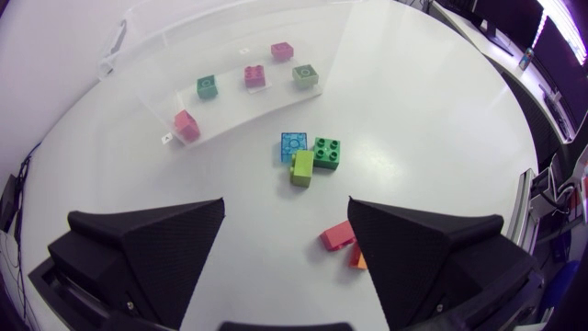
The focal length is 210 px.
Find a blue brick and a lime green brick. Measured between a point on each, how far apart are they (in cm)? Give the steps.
Blue brick: at (292, 138), depth ≈ 25.7 cm
Lime green brick: at (305, 74), depth ≈ 26.0 cm
Gap across the image ≈ 8.6 cm
Depth gap = 26.0 - 25.7 = 0.3 cm
Total distance = sqrt(gap across the image^2 + depth gap^2) = sqrt(8.6^2 + 0.3^2) = 8.6 cm
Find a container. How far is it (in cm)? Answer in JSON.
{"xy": [185, 40], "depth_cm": 13.2}
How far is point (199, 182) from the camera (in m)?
0.247
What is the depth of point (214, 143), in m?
0.276
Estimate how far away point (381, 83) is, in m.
0.335
